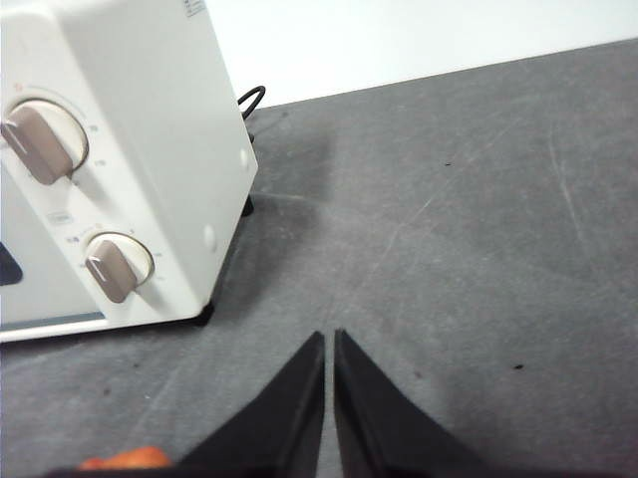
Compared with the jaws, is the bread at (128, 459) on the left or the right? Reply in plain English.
From the hand's current position, the bread at (128, 459) is to the left.
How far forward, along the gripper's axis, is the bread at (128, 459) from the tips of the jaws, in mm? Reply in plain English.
Ignoring sideways offset, the bread at (128, 459) is ahead of the fingertips along the approach axis by 70 mm.
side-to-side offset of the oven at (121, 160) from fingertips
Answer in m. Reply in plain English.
The left/right displacement of the oven at (121, 160) relative to the tool tip is 0.101 m to the left.
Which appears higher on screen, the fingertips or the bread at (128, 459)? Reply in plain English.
The fingertips are higher in the photo.
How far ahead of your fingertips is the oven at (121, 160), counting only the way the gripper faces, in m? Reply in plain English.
Looking down the gripper's axis, the fingertips are behind the oven at (121, 160) by 0.115 m.
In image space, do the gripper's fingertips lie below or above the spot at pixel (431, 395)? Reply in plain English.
The gripper's fingertips appear above the spot at pixel (431, 395) in the photo.
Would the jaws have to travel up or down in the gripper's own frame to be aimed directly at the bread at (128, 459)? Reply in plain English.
For pointing at the bread at (128, 459), the required vertical shift in the gripper frame is down.
